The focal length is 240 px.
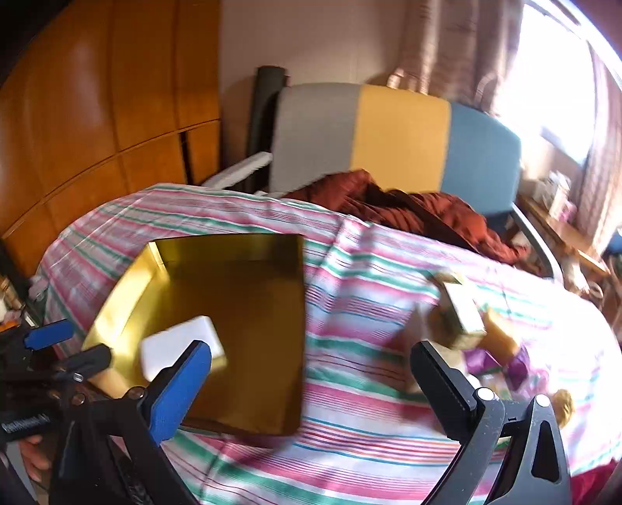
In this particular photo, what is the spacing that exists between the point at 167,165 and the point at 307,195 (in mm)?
859

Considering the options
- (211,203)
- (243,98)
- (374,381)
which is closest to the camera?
(374,381)

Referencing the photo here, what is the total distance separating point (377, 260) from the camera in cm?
39.6

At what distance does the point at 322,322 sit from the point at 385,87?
39.98 inches

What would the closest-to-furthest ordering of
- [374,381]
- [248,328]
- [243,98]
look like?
[374,381] < [248,328] < [243,98]

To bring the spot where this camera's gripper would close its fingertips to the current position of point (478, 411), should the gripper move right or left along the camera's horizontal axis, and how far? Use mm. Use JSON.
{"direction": "right", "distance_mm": 57}

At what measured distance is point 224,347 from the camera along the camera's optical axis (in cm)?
26.8

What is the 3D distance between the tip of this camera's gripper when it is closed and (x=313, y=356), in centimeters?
15.1

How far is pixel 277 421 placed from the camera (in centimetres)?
20.5

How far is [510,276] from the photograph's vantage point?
388 millimetres

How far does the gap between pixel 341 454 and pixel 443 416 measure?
157 millimetres

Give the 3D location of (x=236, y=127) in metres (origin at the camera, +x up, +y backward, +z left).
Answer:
(0.896, -1.232, 0.454)

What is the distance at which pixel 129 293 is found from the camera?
290mm

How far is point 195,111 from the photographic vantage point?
991mm

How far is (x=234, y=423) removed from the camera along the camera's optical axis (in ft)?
0.654

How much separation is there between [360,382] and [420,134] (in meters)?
0.940

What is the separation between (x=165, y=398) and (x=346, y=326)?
0.824 ft

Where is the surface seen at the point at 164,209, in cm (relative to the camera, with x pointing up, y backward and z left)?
(17.4, -56.1, 40.4)

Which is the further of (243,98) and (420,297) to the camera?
(243,98)

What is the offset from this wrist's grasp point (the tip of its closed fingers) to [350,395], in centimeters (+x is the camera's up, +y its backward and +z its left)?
(-9.3, -9.5, -4.1)

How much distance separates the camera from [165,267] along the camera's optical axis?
37.5cm

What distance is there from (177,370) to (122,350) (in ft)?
0.893

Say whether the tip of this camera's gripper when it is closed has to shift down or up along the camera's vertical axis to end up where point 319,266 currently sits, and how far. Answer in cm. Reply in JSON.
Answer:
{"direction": "up", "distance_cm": 4.5}

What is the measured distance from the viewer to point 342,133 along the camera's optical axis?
0.873 m

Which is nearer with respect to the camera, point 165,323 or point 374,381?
point 374,381

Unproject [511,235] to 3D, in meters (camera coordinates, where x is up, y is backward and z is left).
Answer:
(0.210, -1.006, -1.165)

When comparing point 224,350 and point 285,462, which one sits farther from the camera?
point 224,350
